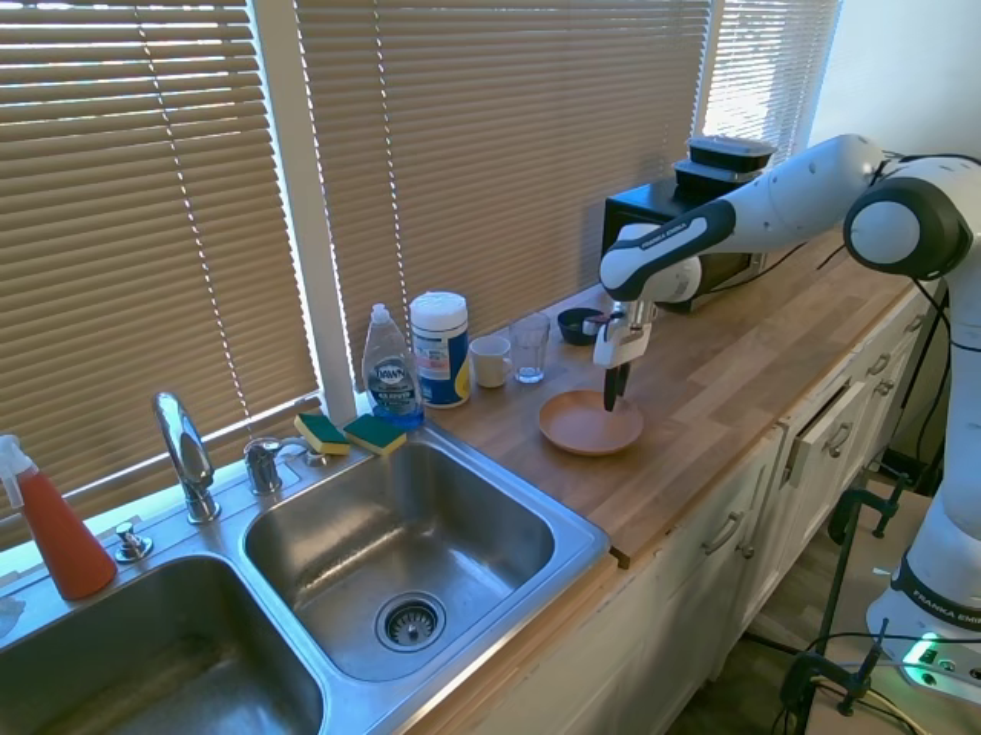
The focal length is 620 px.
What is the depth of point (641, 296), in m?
1.000
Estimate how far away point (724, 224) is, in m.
0.843
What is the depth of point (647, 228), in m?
1.074
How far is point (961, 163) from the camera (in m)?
0.695
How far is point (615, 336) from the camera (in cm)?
107.7
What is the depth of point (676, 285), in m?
1.012
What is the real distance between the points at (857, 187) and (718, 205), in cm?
16.9
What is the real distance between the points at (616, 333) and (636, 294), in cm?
10.7
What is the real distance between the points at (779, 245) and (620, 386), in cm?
43.6
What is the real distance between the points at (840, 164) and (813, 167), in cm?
3.2
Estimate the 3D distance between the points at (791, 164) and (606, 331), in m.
0.392
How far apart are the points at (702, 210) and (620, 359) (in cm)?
33.3
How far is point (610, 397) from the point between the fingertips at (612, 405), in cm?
3.8
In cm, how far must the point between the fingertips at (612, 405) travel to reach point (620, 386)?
3.9
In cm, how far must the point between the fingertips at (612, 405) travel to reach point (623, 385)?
4.4
